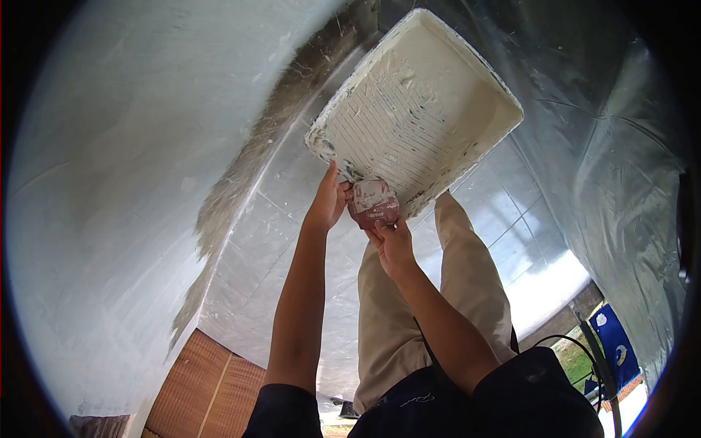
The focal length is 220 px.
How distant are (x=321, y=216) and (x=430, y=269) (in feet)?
2.992

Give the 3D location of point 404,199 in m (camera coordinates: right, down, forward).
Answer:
(0.117, -0.053, 0.473)

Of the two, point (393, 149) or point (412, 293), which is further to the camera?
point (393, 149)

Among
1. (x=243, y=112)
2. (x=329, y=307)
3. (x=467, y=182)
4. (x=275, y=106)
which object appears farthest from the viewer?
(x=329, y=307)

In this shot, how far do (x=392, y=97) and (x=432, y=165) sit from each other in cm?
15.9

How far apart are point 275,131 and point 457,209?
68.1cm

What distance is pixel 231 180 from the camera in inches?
24.36

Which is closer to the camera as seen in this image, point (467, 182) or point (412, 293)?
point (412, 293)

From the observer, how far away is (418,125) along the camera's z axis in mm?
395

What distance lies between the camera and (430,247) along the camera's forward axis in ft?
3.469

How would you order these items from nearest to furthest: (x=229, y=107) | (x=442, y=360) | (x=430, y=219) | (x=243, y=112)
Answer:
(x=442, y=360)
(x=229, y=107)
(x=243, y=112)
(x=430, y=219)

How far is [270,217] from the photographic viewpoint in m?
1.085

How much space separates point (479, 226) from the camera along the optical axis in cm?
98.0

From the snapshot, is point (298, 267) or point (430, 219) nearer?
point (298, 267)

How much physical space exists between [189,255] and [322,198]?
0.612m

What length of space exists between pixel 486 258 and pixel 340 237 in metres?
0.725

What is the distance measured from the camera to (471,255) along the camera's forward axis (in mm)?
505

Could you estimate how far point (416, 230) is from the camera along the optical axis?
102.7 centimetres

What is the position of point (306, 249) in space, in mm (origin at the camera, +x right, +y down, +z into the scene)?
(-69, 40, 353)

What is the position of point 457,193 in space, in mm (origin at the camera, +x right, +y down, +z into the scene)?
(481, -140, 921)

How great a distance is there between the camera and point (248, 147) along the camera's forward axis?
0.579m

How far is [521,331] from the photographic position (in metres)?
1.426

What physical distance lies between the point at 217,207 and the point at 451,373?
78.4 centimetres
